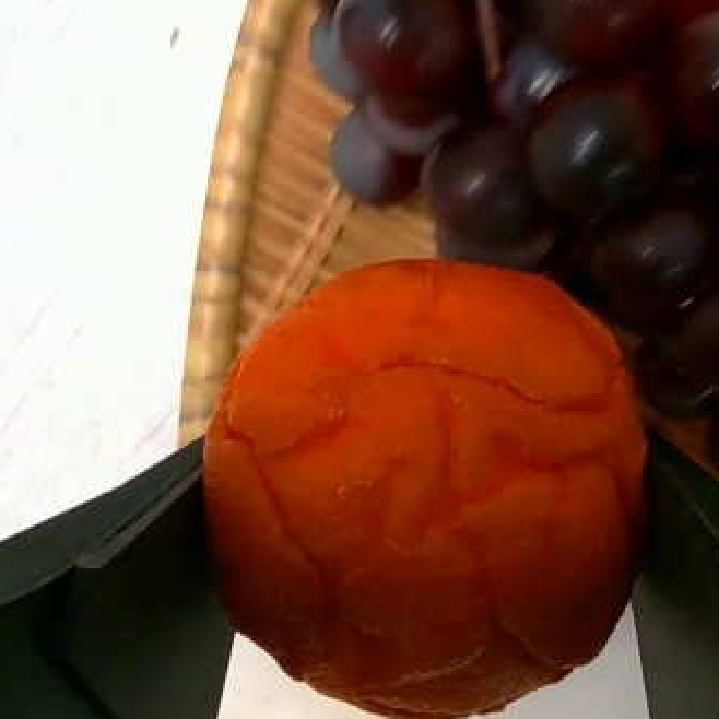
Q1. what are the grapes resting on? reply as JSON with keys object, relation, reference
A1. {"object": "grapes", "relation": "on", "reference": "woven tray"}

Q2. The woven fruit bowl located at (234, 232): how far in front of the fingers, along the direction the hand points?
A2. 46mm

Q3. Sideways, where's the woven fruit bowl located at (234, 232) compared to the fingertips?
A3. left: 42mm

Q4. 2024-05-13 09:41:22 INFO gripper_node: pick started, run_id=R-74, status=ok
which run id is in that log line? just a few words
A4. Run id R-74

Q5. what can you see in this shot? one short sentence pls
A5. A wrinkled orange round object between dark gripper fingers, dark grapes, and a woven tray on a white surface.

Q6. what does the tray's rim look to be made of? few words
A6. Woven cane or bamboo, by the look

